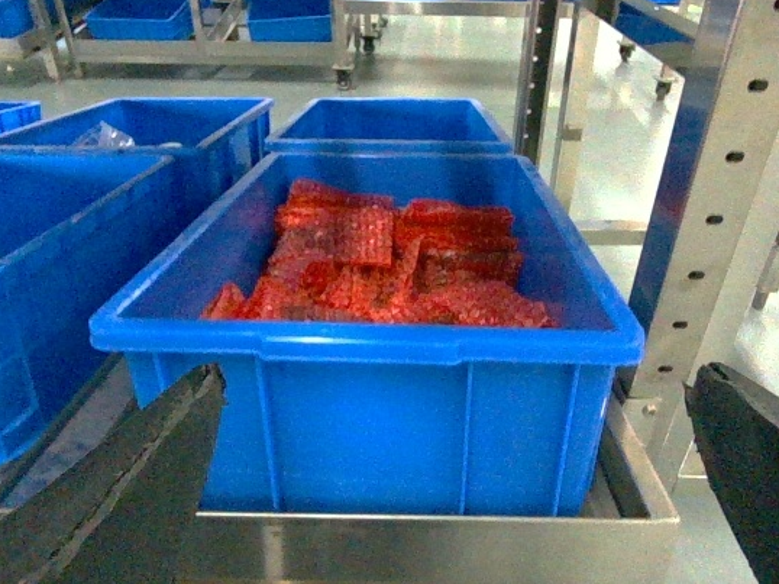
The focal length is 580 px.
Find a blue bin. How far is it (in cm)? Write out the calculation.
Location: (352, 418)
Endpoints: (91, 332), (642, 336)
Apparent size = √((642 - 91)² + (336 - 332)²) = 551 px
Real size ≈ 33.4 cm
Depth = focal length · real size / apparent size = 580 · 33.4 / 551 = 35.2 cm
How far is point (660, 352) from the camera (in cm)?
48.4
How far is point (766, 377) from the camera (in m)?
1.038
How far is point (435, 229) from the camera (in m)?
0.704
